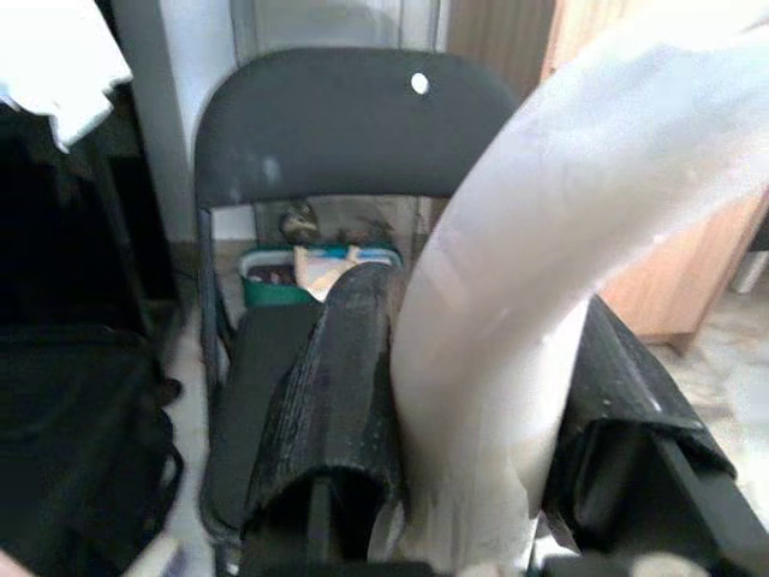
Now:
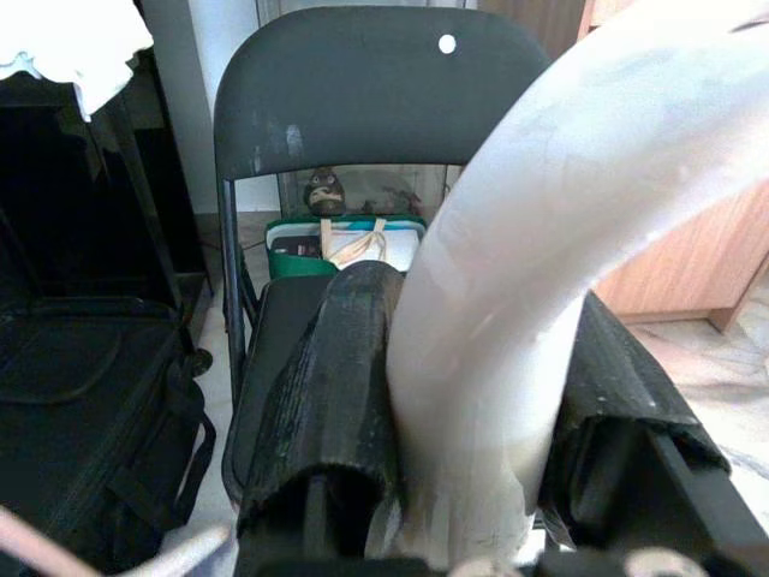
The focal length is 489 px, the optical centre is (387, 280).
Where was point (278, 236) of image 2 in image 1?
[253, 264]
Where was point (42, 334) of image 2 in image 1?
[3, 365]
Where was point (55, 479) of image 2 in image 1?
[13, 517]
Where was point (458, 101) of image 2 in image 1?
[430, 136]
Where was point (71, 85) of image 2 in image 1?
[47, 117]
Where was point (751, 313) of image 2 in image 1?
[709, 337]
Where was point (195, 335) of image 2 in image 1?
[164, 365]
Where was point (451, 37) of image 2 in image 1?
[422, 76]
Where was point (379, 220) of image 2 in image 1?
[353, 248]
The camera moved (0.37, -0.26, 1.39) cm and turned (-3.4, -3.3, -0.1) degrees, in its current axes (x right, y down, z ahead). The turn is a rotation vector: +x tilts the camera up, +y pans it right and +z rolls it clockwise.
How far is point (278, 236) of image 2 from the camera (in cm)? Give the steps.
Same point in image 1: (253, 264)
Lens distortion: small
Without the rotation = (253, 264) rotated by (3.4, 3.3, 0.1) degrees = (282, 235)
Disparity in x = 282 − 278 = 4 px, too small to triangulate
Depth ≈ 106.5 cm
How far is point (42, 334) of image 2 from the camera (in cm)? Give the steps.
Same point in image 1: (3, 365)
Lens distortion: small
Without the rotation = (3, 365) rotated by (3.4, 3.3, 0.1) degrees = (49, 332)
Disparity in x = 49 − 42 = 7 px, too small to triangulate
Depth ≈ 84.8 cm
